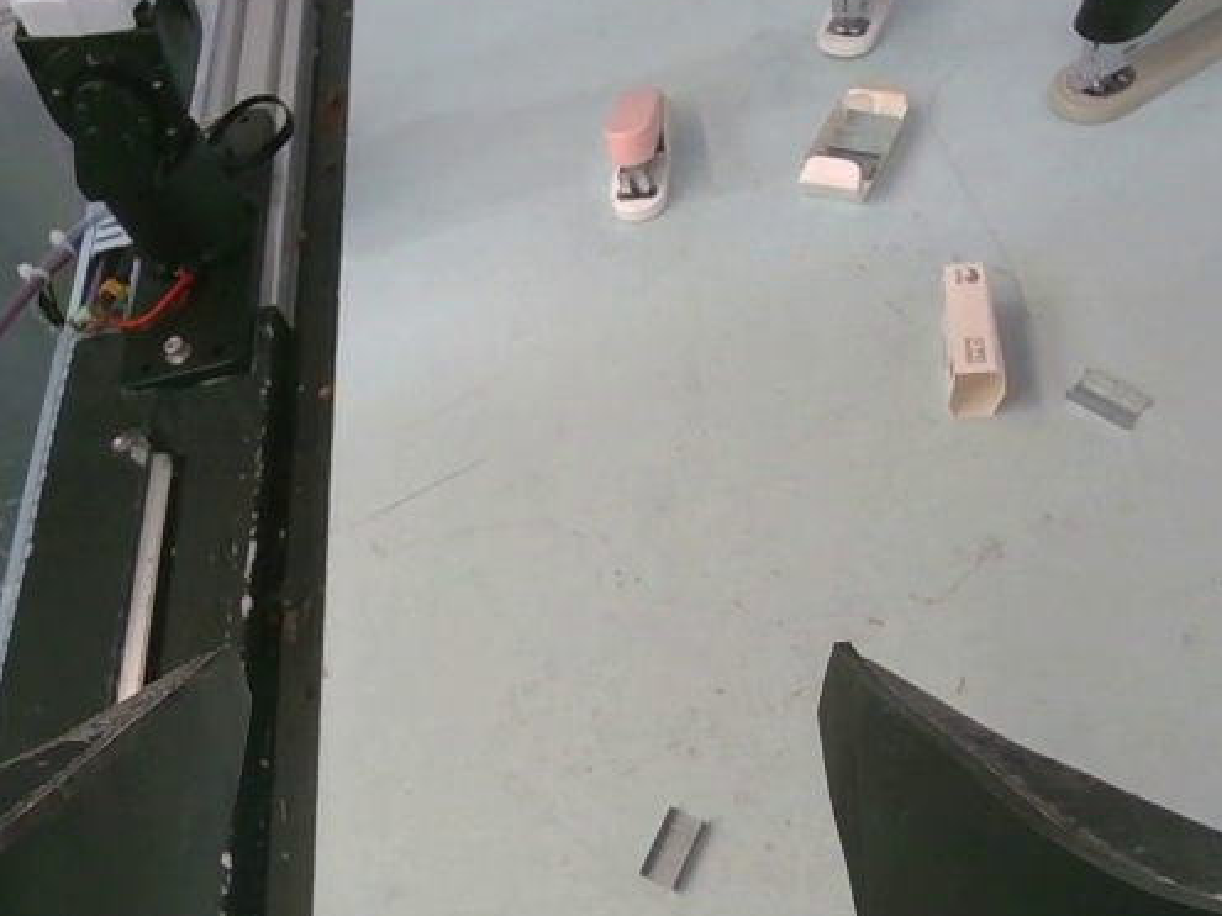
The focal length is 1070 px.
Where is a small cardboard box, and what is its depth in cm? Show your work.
Location: (973, 349)
Edges: (966, 266), (979, 416)
Size in pixels = √((979 − 966)² + (416 − 266)²) = 151 px
Real size ≈ 6.0 cm
Distance from the camera = focal length × real size / size in pixels = 1070 × 6.0 / 151 = 42.5 cm
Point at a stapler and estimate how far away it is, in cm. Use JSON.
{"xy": [1168, 16], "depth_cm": 45.6}
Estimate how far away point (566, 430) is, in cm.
46.9
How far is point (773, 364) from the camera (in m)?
0.460
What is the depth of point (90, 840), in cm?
9.6
